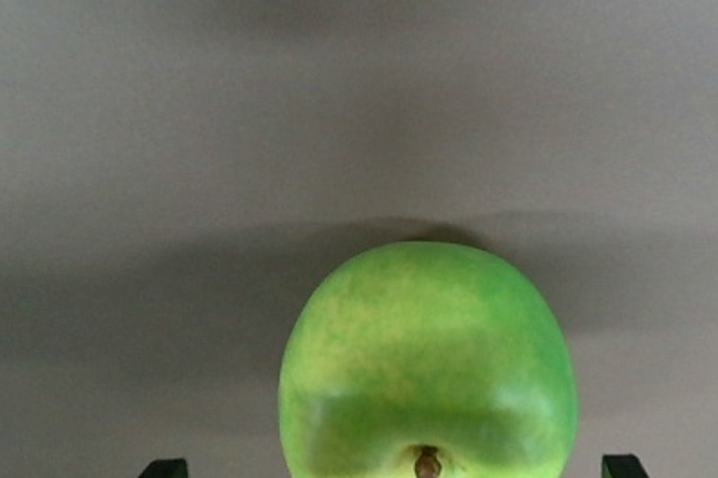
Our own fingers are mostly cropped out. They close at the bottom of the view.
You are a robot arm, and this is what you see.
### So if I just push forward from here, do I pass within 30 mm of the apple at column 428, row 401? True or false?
True.

